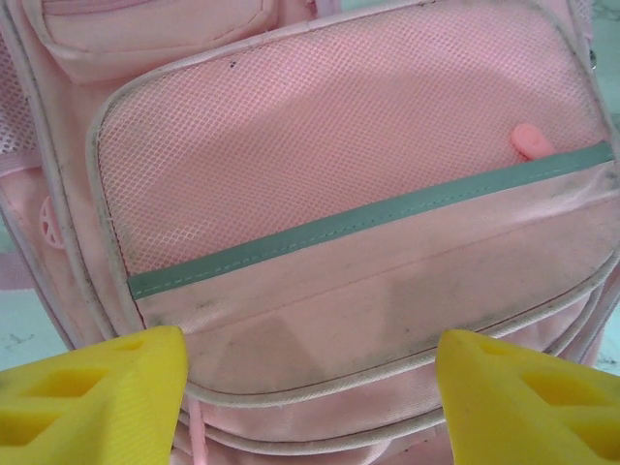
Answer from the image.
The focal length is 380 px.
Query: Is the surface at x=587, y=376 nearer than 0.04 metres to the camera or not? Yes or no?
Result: No
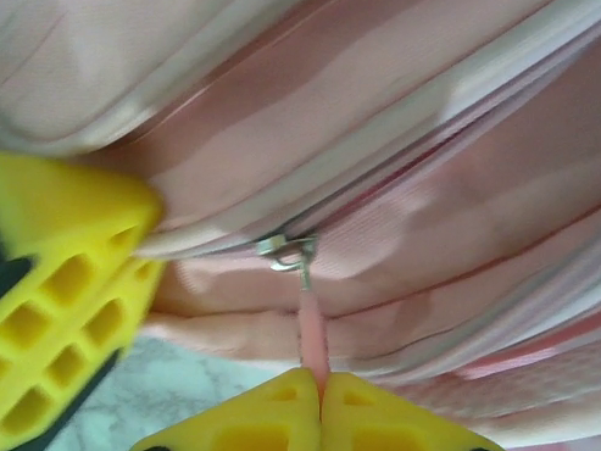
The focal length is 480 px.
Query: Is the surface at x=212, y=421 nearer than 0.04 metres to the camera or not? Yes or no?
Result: No
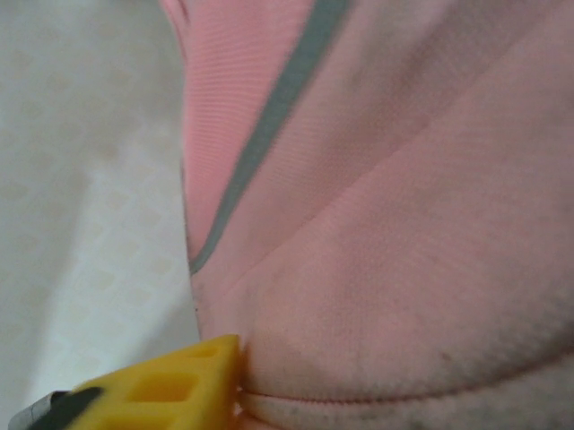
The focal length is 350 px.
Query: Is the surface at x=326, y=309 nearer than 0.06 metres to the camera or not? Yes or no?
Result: No
